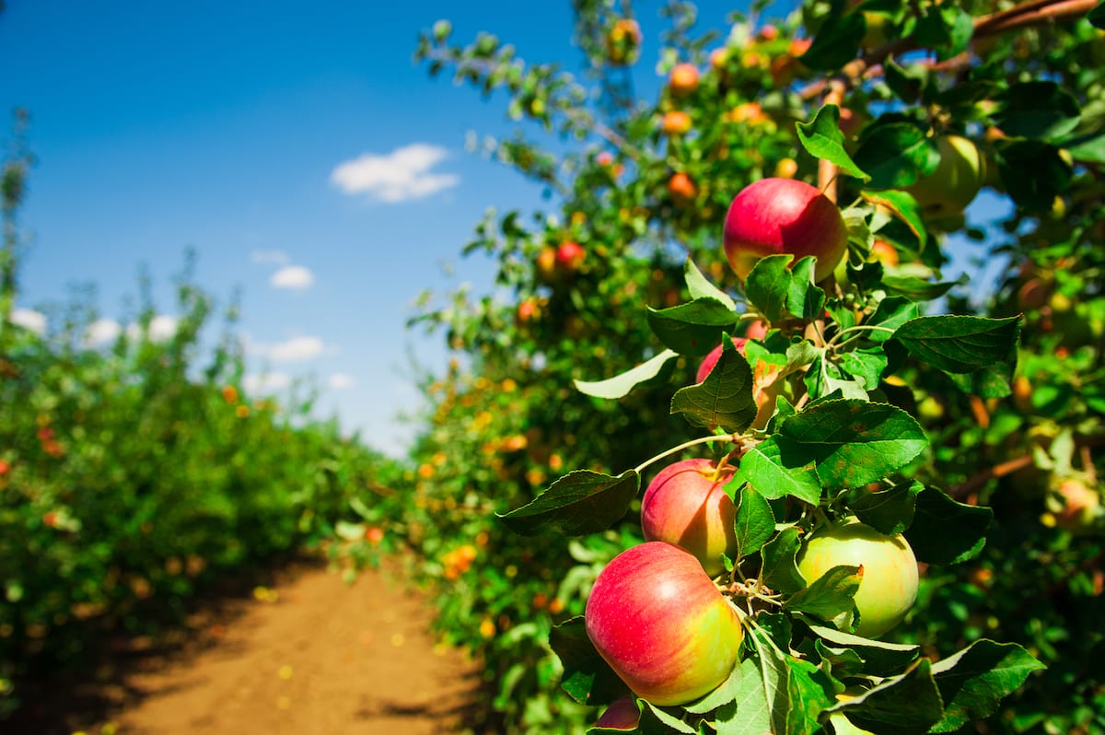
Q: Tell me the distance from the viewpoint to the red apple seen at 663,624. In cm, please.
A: 36.1 cm, roughly.
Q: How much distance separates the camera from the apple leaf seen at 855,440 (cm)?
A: About 35.3 cm from the camera.
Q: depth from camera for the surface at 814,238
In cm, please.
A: Close to 45.6 cm.
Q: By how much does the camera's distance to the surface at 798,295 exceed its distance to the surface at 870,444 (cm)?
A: 7.8 cm more distance.
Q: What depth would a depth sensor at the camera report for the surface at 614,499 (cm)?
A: About 40.5 cm from the camera.
